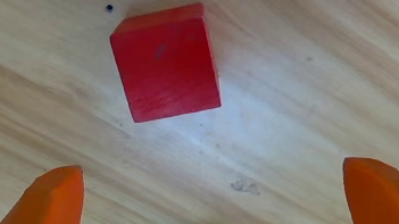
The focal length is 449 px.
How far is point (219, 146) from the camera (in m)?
0.248
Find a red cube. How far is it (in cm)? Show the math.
Pixel: (165, 62)
Opposite edges: (118, 73), (213, 54)
Apparent size = √((213 − 118)² + (73 − 54)²) = 97 px
Real size ≈ 4.0 cm
Distance = focal length × real size ÷ apparent size = 449 × 4.0 ÷ 97 = 18.5 cm
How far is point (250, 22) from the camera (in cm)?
21.8
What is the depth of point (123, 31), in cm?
18.6
